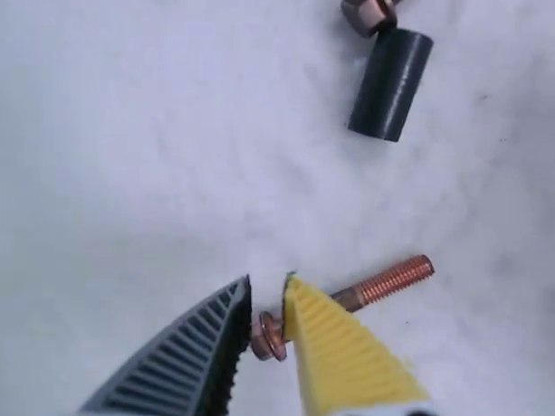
(1) What's the distance from my viewpoint to pixel (423, 182)? I need it in cm.
Solution: 15.8 centimetres.
(2) What's the distance from my viewpoint to pixel (119, 241)? I need it in cm.
Solution: 17.7 centimetres.
(3) What's the distance from my viewpoint to pixel (256, 373)? I need it in cm.
Solution: 18.7 centimetres.
(4) What's the distance from my viewpoint to pixel (194, 146)? I need it in cm.
Solution: 16.4 centimetres.
(5) What's the distance from my viewpoint to pixel (408, 272)? I need it in cm.
Solution: 15.8 centimetres.
(6) What's the distance from my viewpoint to pixel (377, 16)? I need it in cm.
Solution: 14.0 centimetres.
(7) Check: pixel (44, 200) nearer than 30 centimetres to camera? (Y/N)
Solution: Y.
